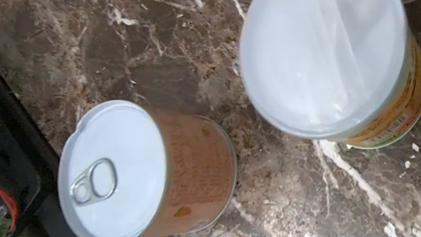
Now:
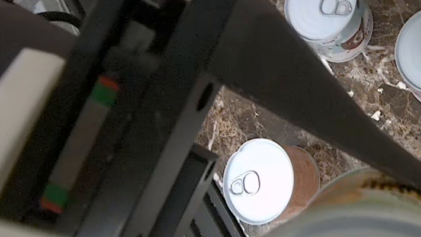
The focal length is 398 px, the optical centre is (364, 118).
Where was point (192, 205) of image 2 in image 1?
moved
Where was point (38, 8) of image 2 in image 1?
out of view
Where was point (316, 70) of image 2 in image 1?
moved
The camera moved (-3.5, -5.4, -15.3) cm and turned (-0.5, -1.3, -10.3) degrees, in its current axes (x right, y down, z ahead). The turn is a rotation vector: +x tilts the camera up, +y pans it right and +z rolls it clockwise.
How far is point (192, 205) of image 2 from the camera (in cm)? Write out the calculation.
Match in image 1: it moved, so can't triangulate
Estimated depth ~ 14.0 cm
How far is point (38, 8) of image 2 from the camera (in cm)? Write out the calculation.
Match in image 1: out of view, so can't triangulate
Estimated depth ~ 57.0 cm
